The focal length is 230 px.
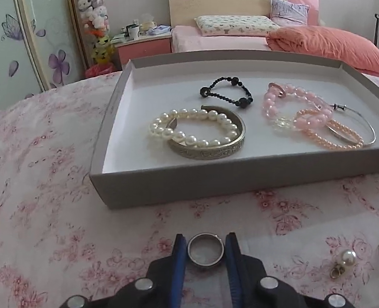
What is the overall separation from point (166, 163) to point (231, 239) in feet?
0.270

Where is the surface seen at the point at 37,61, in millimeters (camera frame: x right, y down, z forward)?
(-981, -638, 1119)

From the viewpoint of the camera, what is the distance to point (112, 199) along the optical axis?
0.447 ft

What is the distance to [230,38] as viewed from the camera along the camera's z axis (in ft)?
4.843

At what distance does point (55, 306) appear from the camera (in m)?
0.094

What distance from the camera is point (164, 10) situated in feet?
5.789

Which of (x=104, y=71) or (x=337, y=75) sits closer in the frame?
(x=337, y=75)

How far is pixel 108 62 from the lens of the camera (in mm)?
1817

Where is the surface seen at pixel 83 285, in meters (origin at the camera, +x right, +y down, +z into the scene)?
(-0.065, 0.074, 0.105)

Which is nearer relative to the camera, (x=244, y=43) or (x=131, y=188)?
(x=131, y=188)

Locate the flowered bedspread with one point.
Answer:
(5, 226)

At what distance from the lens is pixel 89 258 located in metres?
0.119

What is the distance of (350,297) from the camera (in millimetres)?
84

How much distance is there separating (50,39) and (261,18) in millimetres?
1709

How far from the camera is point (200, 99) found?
0.239 m

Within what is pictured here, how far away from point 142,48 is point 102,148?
1.806 meters

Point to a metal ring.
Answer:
[205, 249]

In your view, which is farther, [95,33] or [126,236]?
[95,33]

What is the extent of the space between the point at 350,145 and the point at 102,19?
206.7 centimetres
